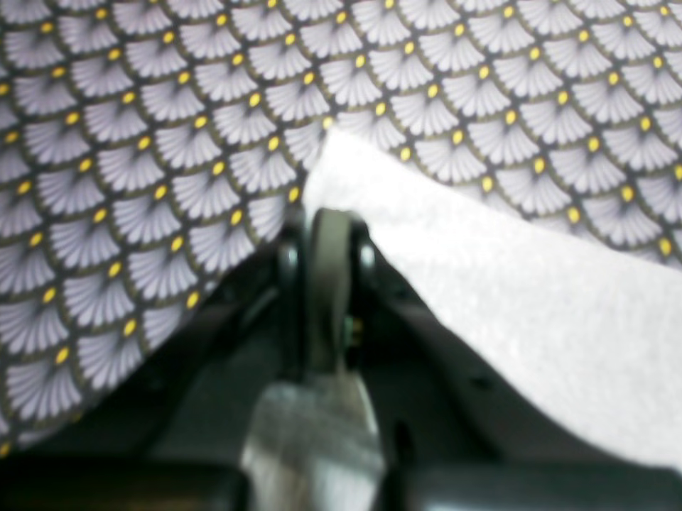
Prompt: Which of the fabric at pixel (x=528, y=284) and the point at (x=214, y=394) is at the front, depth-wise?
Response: point at (x=214, y=394)

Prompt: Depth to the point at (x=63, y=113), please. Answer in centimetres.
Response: 18.0

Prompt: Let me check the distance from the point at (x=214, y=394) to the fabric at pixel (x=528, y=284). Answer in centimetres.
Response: 13.1

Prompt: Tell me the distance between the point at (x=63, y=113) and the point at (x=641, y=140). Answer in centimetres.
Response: 27.6

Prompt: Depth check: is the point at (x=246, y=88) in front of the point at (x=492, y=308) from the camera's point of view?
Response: No

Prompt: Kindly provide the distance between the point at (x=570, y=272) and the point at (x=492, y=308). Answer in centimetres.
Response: 3.8

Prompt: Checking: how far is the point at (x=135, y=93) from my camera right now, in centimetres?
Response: 18.4

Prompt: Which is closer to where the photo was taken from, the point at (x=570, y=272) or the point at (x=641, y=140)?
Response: point at (x=570, y=272)

